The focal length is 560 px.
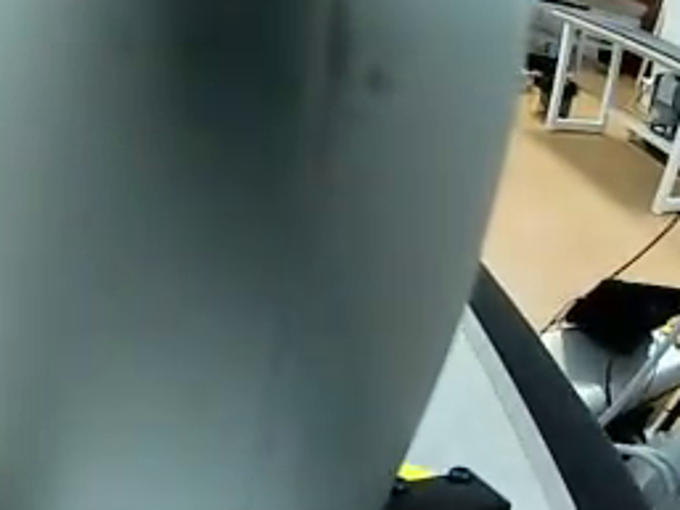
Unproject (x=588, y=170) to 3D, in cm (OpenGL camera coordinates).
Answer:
(141.3, 43.7, -288.6)

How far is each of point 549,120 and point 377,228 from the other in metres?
3.68

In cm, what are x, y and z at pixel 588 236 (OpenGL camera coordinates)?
(108.4, 6.7, -224.4)

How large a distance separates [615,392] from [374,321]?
112.0 centimetres

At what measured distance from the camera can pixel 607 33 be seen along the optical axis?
8.796ft

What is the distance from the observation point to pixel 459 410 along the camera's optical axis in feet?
1.06

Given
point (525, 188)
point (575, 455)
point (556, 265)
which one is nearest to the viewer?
point (575, 455)

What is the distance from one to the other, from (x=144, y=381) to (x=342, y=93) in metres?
0.03

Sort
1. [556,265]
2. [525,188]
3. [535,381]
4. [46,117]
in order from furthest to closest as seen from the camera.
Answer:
[525,188] > [556,265] > [535,381] > [46,117]

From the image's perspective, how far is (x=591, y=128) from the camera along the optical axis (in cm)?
349.1

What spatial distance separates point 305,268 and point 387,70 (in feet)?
0.06

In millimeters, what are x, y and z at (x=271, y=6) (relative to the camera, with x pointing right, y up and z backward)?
(-4, 17, -35)

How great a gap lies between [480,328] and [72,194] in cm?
37.8

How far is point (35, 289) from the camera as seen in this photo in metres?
0.04

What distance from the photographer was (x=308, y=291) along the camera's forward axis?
0.05 m

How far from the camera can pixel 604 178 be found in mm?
2845

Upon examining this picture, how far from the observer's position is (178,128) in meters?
0.04

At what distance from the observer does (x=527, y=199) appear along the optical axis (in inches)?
96.56

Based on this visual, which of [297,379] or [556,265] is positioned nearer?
[297,379]

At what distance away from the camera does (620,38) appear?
8.548 ft

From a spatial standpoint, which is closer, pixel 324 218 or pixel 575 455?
pixel 324 218
